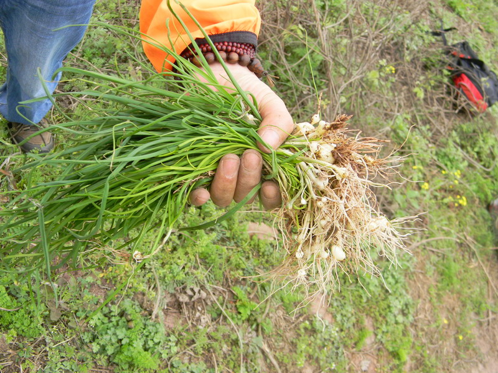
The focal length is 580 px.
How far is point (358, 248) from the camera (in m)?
0.53
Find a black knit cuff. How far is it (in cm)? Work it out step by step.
Pixel: (229, 38)
Edge pixels: (183, 50), (257, 36)
Size in the image = √((257 − 183)² + (50 − 36)²) = 75 px
Physical size ≈ 7.0 cm
Depth = focal length × physical size / size in the image = 580 × 7.0 / 75 = 54.1 cm
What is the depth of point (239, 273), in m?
0.76
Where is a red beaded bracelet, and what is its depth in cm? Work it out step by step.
Pixel: (228, 55)
Edge pixels: (183, 50), (259, 60)
Size in the image = √((259 − 183)² + (60 − 50)²) = 77 px
Physical size ≈ 7.2 cm
Depth = focal length × physical size / size in the image = 580 × 7.2 / 77 = 54.2 cm
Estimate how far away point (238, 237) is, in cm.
78.8
